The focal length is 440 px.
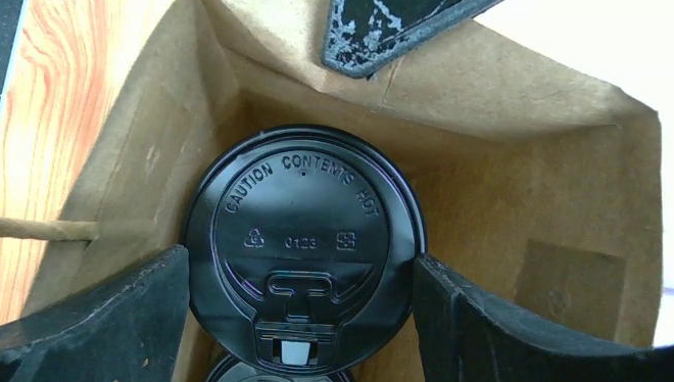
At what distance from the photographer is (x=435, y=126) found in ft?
0.511

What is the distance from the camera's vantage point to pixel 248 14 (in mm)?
112

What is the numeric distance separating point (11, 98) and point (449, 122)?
236 mm

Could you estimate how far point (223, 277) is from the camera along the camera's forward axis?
0.141m

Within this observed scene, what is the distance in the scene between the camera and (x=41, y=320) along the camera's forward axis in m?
0.082

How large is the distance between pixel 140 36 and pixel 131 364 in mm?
245

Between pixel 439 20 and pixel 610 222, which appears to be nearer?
pixel 439 20

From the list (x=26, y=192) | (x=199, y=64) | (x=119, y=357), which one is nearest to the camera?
(x=119, y=357)

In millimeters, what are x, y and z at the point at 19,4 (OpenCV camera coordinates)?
(-178, -105, 239)

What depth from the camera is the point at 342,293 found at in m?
0.141

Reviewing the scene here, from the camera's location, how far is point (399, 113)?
0.147 meters

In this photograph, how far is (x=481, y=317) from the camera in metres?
0.087

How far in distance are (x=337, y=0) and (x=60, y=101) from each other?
0.729 ft

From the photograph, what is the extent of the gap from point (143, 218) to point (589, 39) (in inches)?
18.51

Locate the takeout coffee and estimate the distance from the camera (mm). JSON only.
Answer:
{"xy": [302, 231], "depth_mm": 142}

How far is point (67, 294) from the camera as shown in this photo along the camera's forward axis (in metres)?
0.098

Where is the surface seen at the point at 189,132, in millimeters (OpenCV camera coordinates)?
(-46, -18, 134)

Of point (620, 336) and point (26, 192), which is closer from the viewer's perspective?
point (620, 336)
